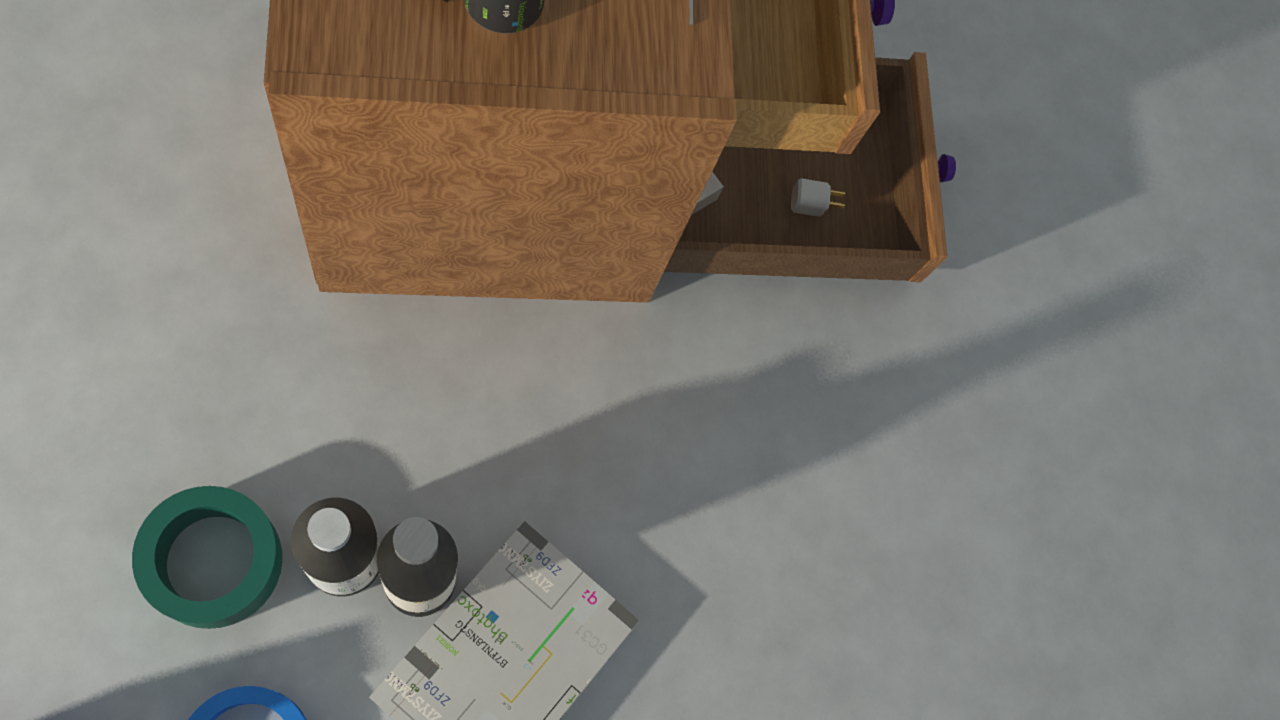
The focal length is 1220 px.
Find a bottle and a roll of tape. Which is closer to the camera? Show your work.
Bottle: at (418, 566), depth ≈ 84.8 cm
Roll of tape: at (170, 527), depth ≈ 98.9 cm
Compare the depths: 84.8 < 98.9
Answer: bottle
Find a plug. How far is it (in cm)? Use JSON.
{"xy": [813, 197], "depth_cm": 115.8}
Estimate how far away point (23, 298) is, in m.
1.060
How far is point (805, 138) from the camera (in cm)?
89.6
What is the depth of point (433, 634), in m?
1.006
